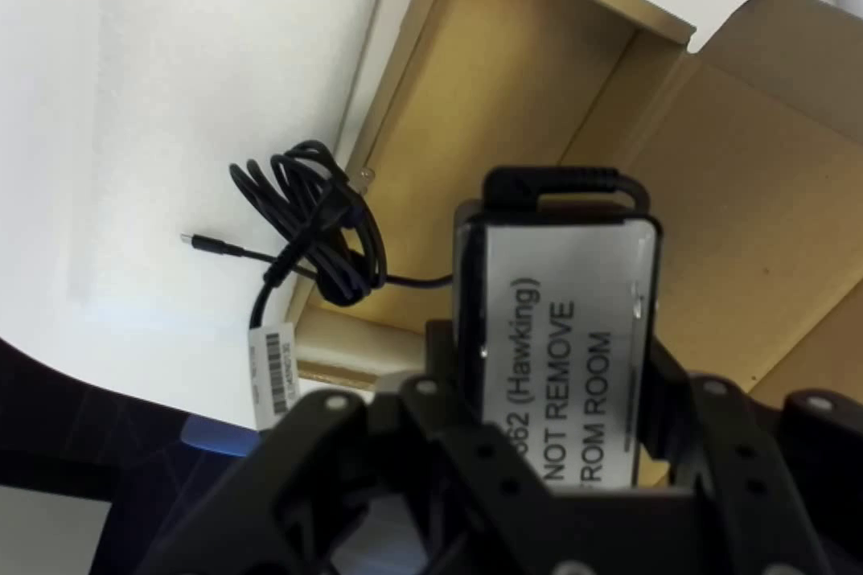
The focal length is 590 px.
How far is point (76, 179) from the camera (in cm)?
31.0
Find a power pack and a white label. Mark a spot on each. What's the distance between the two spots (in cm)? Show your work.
Power pack: at (558, 337), depth ≈ 14.5 cm
White label: at (573, 273), depth ≈ 14.2 cm
Difference across the image ≈ 1.6 cm
Depth difference = 14.5 - 14.2 = 0.3 cm
Distance = √(difference across the image² + depth difference²) = √(1.6² + 0.3²) = 1.6 cm
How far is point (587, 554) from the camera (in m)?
0.073
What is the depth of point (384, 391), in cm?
13.4
